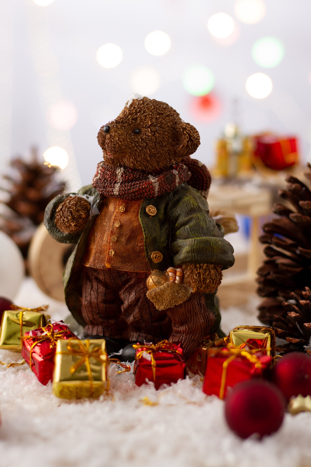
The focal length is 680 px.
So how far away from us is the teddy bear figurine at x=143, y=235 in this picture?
Looks like 0.383 m.
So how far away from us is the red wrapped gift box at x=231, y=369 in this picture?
Looks like 0.341 m.
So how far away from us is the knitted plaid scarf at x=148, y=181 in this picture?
Looks like 0.378 m.
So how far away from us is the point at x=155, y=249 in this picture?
Looks like 0.380 m.
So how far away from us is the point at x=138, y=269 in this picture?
Looks like 0.385 m.
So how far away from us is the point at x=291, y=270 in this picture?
Looks like 0.421 m.
